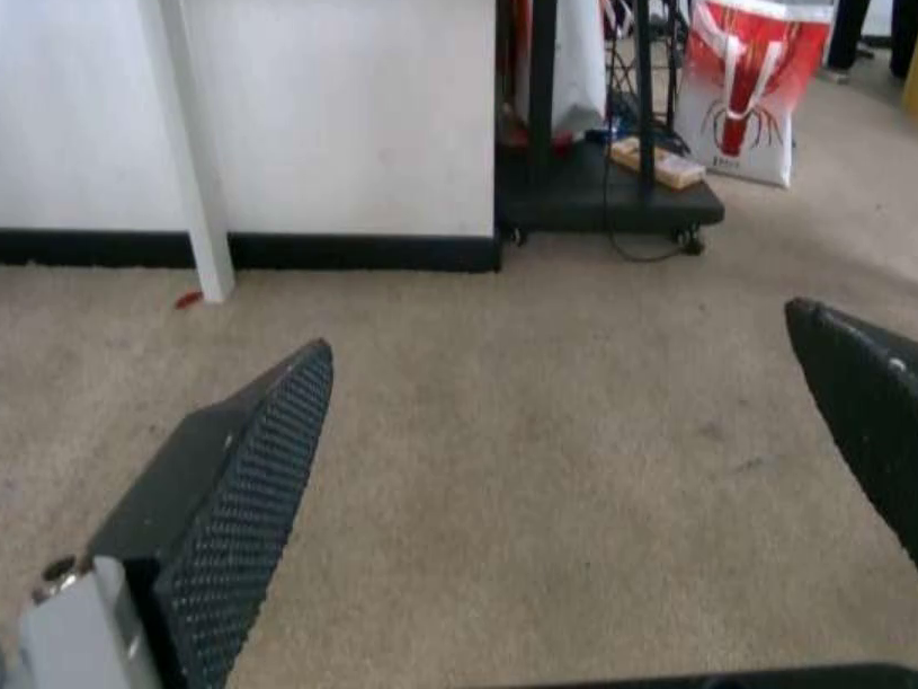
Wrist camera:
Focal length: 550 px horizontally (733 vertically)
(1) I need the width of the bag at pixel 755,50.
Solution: approximately 26 centimeters
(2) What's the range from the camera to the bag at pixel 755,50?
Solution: approximately 121 centimeters
